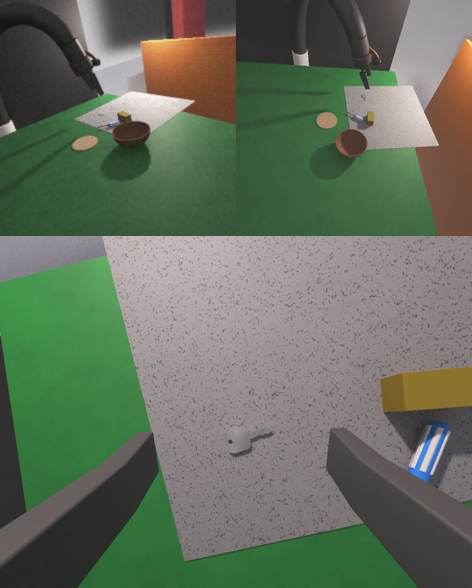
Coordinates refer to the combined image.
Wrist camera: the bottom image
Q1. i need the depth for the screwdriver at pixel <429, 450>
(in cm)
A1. 18.8 centimetres

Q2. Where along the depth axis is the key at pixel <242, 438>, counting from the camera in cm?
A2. 21.4 centimetres

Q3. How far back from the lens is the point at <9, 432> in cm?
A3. 36.2 centimetres

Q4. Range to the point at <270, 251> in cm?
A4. 21.8 centimetres

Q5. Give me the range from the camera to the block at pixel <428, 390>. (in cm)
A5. 17.3 centimetres

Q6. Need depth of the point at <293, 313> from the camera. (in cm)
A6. 21.5 centimetres

